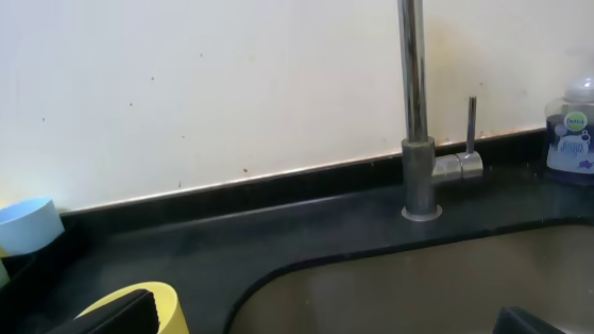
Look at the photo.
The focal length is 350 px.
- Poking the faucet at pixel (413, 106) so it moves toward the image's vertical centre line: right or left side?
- Right
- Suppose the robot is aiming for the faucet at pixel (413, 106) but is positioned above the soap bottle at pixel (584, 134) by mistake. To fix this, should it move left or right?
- Left
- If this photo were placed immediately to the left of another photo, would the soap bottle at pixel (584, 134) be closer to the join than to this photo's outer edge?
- Yes
